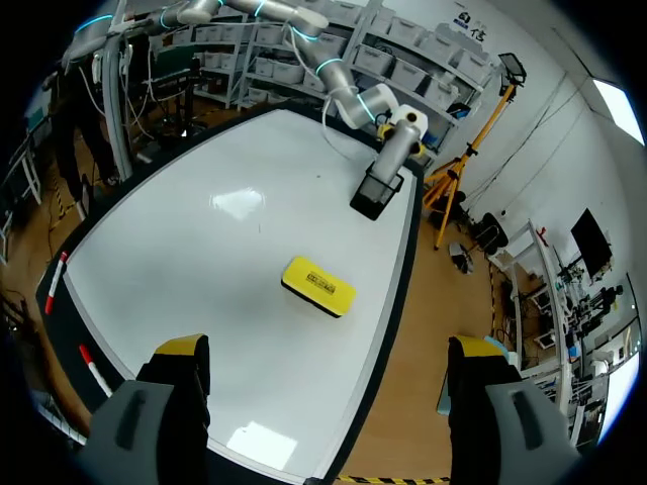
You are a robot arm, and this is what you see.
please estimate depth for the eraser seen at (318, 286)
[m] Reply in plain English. The estimated depth of the eraser seen at (318, 286) from the camera is 0.311 metres.
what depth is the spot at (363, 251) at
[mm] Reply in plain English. Measured from the camera, the spot at (363, 251) is 412 millimetres away.
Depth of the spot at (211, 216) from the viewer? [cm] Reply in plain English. The camera is separated from the spot at (211, 216) by 34.7 centimetres.
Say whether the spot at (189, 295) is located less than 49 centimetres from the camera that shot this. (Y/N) Y
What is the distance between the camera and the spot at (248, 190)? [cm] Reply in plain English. The distance from the camera to the spot at (248, 190) is 40.8 centimetres.
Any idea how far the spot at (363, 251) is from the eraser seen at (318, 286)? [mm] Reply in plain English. Between the spot at (363, 251) and the eraser seen at (318, 286), the distance is 139 millimetres.
